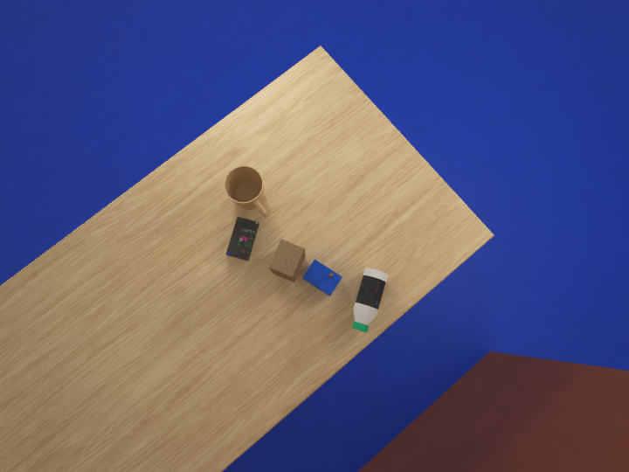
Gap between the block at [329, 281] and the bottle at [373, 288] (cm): 3.8
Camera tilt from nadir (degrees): 11
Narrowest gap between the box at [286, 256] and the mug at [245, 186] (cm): 6.4
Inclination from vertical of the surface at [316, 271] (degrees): 90
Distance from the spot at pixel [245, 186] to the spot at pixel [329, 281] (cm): 26.2
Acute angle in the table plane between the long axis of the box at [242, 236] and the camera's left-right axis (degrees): 75
